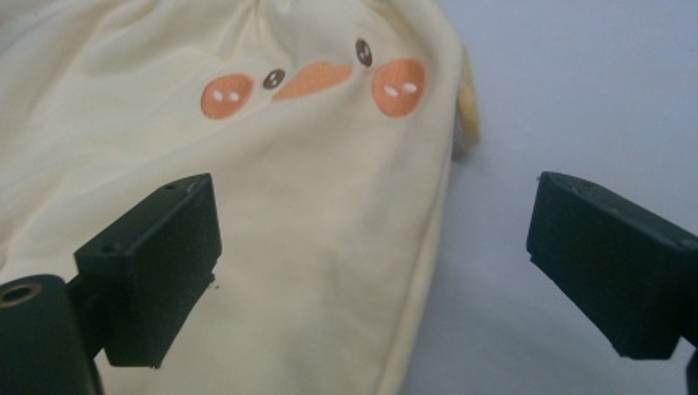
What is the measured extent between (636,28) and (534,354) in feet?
0.630

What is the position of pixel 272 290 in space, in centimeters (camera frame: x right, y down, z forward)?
(-2.7, 3.3, 12.9)

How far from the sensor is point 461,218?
13.9 centimetres

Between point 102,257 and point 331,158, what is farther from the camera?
point 331,158

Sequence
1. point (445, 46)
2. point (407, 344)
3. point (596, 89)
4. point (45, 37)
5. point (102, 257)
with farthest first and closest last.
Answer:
point (45, 37) → point (596, 89) → point (445, 46) → point (407, 344) → point (102, 257)

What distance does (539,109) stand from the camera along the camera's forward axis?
0.167 metres

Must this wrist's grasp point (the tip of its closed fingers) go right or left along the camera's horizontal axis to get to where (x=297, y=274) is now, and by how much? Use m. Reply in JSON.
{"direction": "left", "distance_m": 0.027}

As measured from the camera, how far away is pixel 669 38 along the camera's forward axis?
18.8 centimetres

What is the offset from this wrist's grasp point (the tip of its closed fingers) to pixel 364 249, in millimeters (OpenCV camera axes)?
(-4, 10, 5)

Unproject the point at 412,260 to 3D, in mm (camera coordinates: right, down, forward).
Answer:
(22, 22, 126)

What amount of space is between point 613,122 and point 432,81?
8.7 cm

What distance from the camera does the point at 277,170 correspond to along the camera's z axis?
0.146 meters

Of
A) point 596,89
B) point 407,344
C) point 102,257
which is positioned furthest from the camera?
point 596,89

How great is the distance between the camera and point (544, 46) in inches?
7.56

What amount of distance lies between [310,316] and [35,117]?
18.6 centimetres

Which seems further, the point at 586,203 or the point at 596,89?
the point at 596,89

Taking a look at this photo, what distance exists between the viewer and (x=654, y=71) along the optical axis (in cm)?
17.6

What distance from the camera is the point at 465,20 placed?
0.210 meters

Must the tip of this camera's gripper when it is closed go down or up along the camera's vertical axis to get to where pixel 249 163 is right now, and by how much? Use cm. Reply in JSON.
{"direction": "up", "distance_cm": 2.1}

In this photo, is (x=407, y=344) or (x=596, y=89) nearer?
(x=407, y=344)

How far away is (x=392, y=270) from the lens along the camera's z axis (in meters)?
0.125

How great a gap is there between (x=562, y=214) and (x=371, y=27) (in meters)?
0.129

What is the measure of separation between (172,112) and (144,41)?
0.074 m

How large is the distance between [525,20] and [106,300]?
23.7 cm

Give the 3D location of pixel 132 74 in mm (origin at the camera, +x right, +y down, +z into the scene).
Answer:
(-123, -70, 202)

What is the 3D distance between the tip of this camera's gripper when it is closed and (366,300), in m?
0.031

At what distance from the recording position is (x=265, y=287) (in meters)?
0.129
